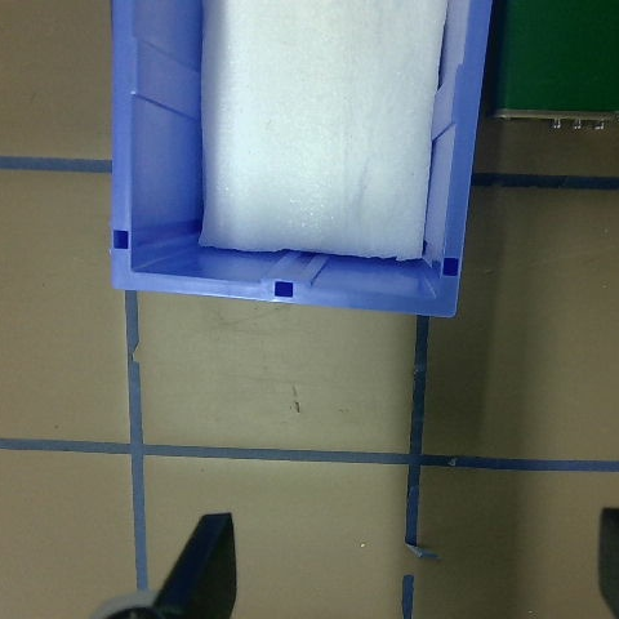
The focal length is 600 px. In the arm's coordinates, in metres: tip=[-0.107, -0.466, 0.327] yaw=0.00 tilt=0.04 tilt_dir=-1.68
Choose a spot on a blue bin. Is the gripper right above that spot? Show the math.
Blue bin: at (157, 254)
Going straight down, the gripper lands at: (385, 317)
Error right in the image ≈ -0.146 m
Error up in the image ≈ 0.063 m
Image right, in the arm's axes = (cos(yaw), sin(yaw)) = (cos(0.00), sin(0.00)) = (1.000, 0.000)
Image up, in the arm's axes = (-sin(yaw), cos(yaw)) = (0.000, 1.000)
Move = error right × image right + error up × image up = -0.146 × (1.000, 0.000) + 0.063 × (0.000, 1.000) = (-0.146, 0.063) m
Goal = tip + move = (-0.107, -0.466) + (-0.146, 0.063) = (-0.253, -0.403) m
Length of the move = √((-0.146)² + 0.063²) = 0.159 m
Lined up (within 0.02 m)? 0.159 ≥ 0.02, so no
